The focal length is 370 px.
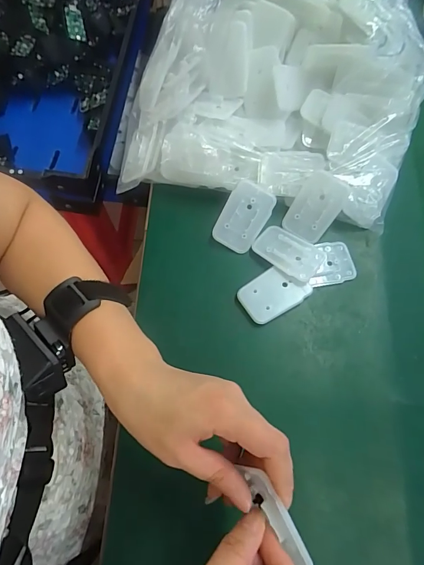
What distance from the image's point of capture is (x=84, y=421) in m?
0.344

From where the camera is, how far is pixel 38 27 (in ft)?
2.234

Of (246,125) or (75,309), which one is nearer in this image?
(75,309)

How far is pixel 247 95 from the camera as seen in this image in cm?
40.6

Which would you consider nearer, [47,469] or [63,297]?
[63,297]

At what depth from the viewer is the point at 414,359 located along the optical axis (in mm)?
351

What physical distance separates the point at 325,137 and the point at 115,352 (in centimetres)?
31.0

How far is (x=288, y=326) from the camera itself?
0.356 m

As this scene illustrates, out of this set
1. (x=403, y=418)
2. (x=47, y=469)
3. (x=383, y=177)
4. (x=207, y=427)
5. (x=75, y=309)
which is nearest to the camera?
(x=207, y=427)

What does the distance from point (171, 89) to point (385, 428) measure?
38.8cm

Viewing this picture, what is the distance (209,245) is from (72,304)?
6.47 inches

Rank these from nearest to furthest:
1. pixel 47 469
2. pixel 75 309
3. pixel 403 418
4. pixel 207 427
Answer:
pixel 207 427
pixel 75 309
pixel 47 469
pixel 403 418

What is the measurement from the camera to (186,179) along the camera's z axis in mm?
384

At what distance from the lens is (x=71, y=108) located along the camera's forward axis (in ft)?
2.206

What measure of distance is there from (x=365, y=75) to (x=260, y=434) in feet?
1.175

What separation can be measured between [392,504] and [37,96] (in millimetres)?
792

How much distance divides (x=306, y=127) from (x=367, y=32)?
10.3 cm

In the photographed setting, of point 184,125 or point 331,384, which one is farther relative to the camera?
point 184,125

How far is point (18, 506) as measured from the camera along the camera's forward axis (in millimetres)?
270

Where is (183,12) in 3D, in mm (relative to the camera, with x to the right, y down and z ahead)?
(-30, -279, 388)

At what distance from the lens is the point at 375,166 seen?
0.375 meters

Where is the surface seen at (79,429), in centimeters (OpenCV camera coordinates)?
(-12.4, 13.9, 33.4)

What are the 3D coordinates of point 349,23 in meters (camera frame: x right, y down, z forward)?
(0.143, -0.270, 0.397)
